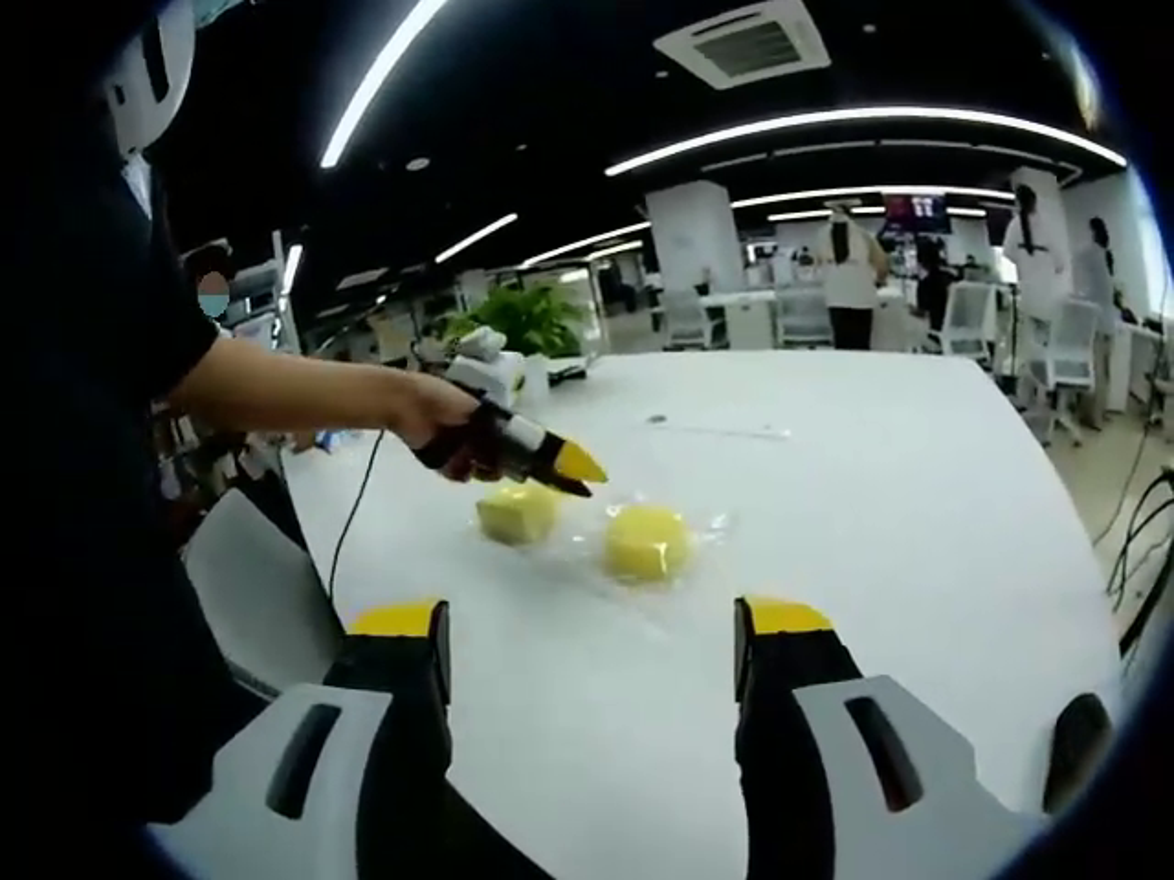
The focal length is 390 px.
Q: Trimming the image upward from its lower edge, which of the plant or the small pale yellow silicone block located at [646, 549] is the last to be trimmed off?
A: the plant
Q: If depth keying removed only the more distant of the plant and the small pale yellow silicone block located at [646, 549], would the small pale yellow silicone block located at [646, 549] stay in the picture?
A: yes
